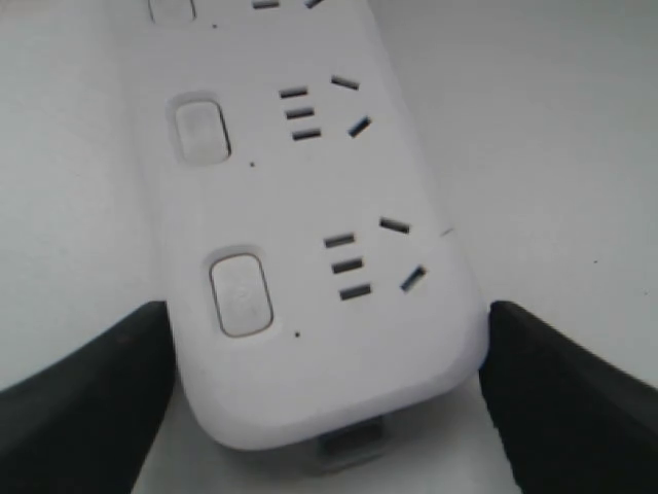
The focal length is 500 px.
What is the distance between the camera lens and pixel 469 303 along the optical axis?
105 mm

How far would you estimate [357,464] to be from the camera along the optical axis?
12.5 centimetres

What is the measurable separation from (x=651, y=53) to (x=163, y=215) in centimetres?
18.4

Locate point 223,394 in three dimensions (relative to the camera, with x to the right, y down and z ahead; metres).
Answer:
(-0.019, 0.032, 0.094)

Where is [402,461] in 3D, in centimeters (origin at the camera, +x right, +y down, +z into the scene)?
(1.9, 5.9, 12.6)

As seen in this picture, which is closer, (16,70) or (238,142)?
(238,142)

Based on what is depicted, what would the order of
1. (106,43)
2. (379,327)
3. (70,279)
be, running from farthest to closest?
(106,43)
(70,279)
(379,327)

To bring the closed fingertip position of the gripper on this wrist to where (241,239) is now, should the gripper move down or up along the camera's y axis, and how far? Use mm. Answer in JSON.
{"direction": "up", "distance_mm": 29}

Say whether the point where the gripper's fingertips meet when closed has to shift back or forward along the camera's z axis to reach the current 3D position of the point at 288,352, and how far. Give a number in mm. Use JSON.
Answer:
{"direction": "back", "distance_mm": 22}

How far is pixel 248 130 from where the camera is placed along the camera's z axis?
114mm

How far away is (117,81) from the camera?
6.05 inches

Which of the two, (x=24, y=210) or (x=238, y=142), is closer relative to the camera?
(x=238, y=142)

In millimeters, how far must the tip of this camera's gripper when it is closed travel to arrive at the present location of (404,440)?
30

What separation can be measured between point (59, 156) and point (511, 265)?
133 mm

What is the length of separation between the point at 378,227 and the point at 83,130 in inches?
3.69

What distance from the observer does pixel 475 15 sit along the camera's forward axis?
0.182 m

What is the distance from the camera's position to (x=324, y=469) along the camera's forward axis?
12.3 centimetres

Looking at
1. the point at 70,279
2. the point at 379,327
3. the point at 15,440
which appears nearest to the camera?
the point at 15,440

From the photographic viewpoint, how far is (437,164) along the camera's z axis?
159 mm

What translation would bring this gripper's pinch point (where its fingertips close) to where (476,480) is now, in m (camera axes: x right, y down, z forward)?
(0.035, 0.032, 0.007)

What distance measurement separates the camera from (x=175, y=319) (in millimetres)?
100

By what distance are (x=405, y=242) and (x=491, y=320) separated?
27 mm

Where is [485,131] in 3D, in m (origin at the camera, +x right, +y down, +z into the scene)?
(0.052, -0.030, 0.165)

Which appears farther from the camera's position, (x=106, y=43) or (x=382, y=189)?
(x=106, y=43)

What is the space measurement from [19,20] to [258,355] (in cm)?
13.4

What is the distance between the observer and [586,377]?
8.3 centimetres

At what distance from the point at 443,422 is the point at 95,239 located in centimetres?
10.3
